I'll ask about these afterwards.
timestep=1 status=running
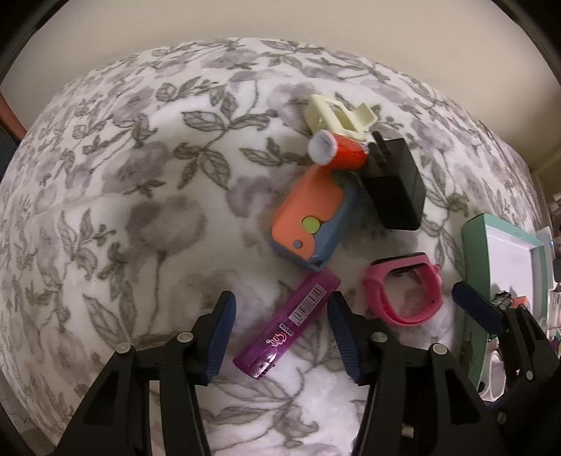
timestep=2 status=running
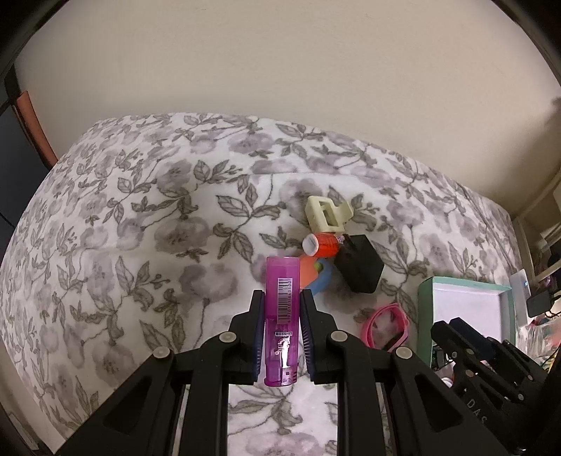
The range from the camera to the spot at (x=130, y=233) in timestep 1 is 13.3 centimeters.
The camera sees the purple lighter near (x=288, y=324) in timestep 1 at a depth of 11.4 centimeters.
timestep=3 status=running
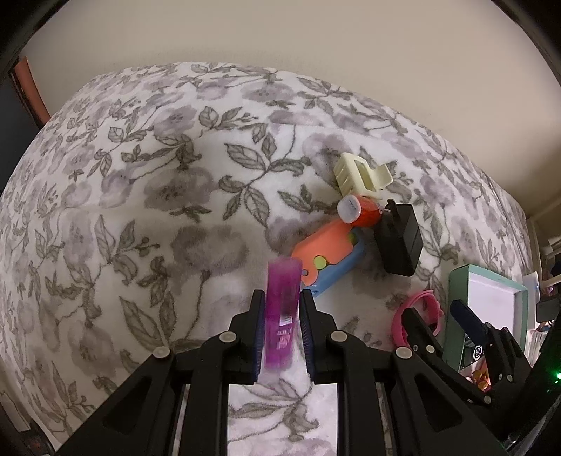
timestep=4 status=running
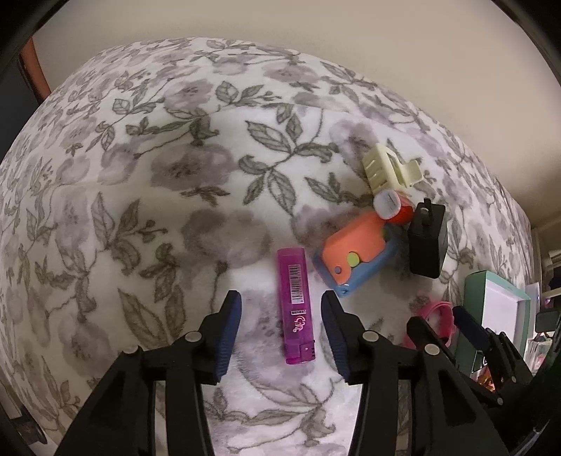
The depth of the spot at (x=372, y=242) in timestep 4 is 14.6 centimeters.
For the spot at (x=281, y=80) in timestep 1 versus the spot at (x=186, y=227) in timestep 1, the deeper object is the spot at (x=281, y=80) in timestep 1.
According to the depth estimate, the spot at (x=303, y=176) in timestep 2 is 28.5 centimeters from the camera.
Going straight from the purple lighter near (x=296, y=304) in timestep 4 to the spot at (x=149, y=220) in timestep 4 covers 12.6 centimeters.
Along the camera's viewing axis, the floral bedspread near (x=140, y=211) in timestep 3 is 17.7 centimeters out.
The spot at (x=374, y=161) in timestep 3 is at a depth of 22.4 centimeters.
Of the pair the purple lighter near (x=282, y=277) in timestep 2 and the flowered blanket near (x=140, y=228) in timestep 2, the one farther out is the flowered blanket.
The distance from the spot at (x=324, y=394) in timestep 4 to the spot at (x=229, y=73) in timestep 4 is 35.6 centimeters.
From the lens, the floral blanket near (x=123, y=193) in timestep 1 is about 14.2 centimeters away.
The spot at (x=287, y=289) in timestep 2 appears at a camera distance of 11.3 centimeters.
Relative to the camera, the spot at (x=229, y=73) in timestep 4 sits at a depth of 21.2 centimeters.
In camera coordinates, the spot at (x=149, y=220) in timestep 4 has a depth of 14.7 centimeters.
